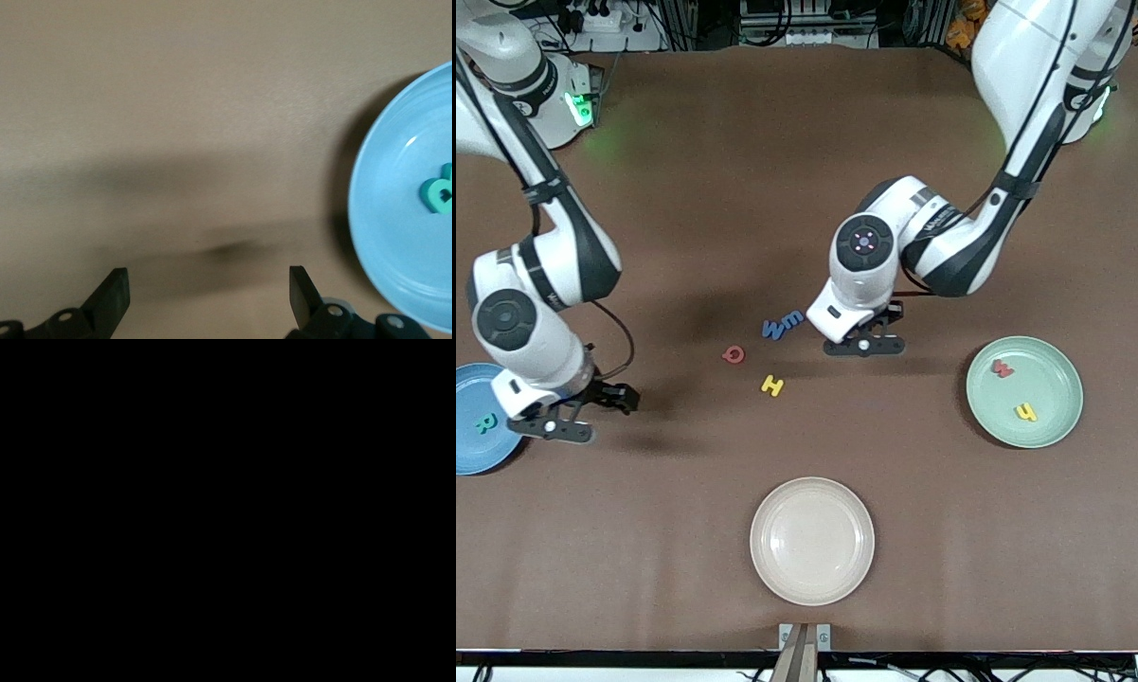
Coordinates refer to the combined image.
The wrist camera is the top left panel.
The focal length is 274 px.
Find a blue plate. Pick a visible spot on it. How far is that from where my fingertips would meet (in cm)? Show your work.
Where the fingertips would meet: pixel (209, 269), depth ≈ 16.4 cm
Blue plate: pixel (396, 212), depth ≈ 20.3 cm
Ahead = object depth − fingertip depth = 20.3 − 16.4 = 3.9 cm
Right of the fingertips ≈ 13.7 cm
Down from the fingertips ≈ -2.9 cm
Distance = √(ahead² + right² + down²) = √(3.9² + 13.7² + (-2.9)²) = 14.5 cm
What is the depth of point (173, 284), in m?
0.211
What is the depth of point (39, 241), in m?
0.206
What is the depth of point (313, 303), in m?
0.113
